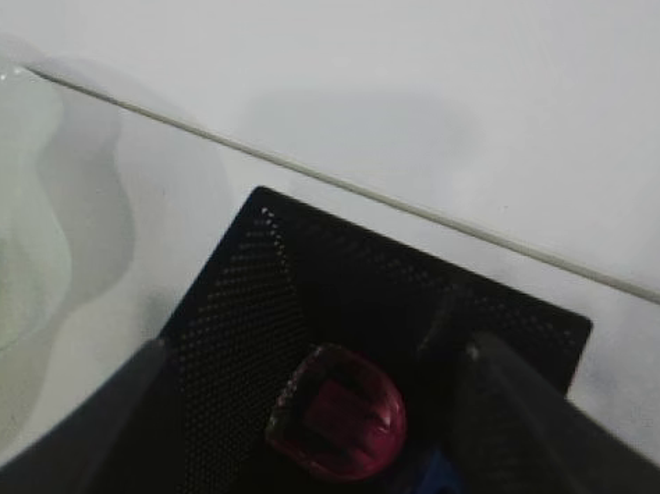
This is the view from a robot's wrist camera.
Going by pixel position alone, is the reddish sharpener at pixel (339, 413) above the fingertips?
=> no
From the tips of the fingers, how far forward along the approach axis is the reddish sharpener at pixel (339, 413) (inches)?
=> 2.5
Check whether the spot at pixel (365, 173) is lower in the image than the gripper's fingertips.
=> no
